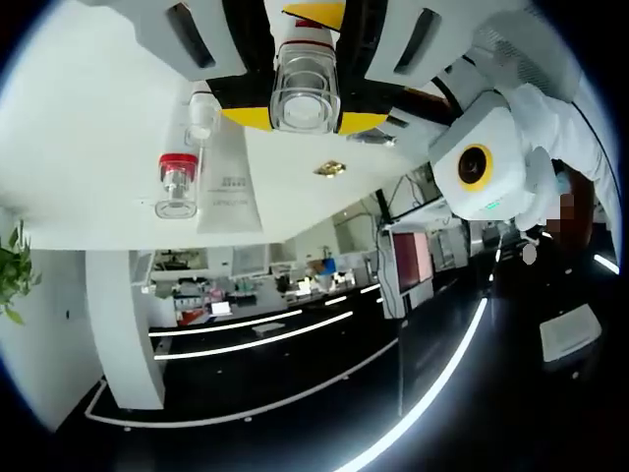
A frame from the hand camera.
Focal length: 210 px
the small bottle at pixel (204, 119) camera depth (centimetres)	14
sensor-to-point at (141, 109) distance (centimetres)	19
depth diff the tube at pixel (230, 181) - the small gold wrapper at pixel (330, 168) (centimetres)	-30
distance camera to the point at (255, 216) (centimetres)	19
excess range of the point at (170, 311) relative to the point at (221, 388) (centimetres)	171
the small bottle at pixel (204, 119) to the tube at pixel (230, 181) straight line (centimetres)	6
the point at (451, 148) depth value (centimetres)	10
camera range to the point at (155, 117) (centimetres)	21
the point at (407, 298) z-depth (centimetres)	75
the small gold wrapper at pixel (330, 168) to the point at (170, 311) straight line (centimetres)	558
